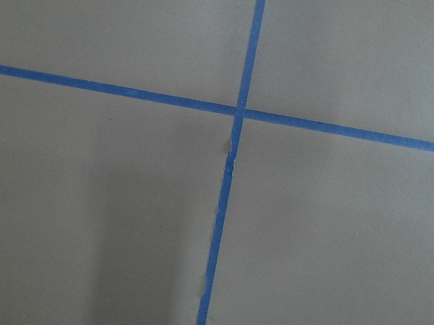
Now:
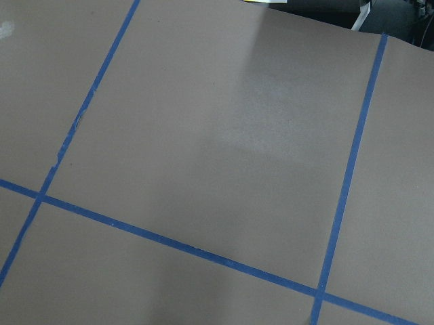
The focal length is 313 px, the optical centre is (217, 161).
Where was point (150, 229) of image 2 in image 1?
[31, 68]
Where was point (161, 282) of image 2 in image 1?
[54, 125]
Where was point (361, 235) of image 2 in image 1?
[285, 38]
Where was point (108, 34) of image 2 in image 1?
out of view
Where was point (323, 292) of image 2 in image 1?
[244, 109]
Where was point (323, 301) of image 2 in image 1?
[244, 119]
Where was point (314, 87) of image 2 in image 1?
out of view
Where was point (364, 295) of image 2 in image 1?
[291, 105]
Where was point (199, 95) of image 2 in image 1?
out of view
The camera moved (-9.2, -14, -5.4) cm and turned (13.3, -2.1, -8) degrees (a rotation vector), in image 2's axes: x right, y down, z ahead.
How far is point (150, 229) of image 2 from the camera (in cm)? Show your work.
Same point in image 1: (31, 68)
Lens distortion: small
Without the rotation = (31, 68) rotated by (-13.3, 2.1, 8) degrees = (63, 122)
Parallax in y = 122 − 229 = -107 px
Pixels from centre = 122 − 161 = -39 px
Depth = (focal length × move down − pixels from centre × move ahead) / parallax = (313 × (-14) − (-39) × (-5.4)) / (-107) = (-4382 − 210.6) / (-107) = -4592.6 / (-107) = 42.9 cm
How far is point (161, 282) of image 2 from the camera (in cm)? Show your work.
Same point in image 1: (54, 125)
Lens distortion: small
Without the rotation = (54, 125) rotated by (-13.3, 2.1, 8) degrees = (71, 177)
Parallax in y = 177 − 282 = -105 px
Pixels from centre = 177 − 161 = 16 px
Depth = (focal length × move down − pixels from centre × move ahead) / parallax = (313 × (-14) − 16 × (-5.4)) / (-105) = (-4382 − (-86.4)) / (-105) = -4295.6 / (-105) = 40.9 cm
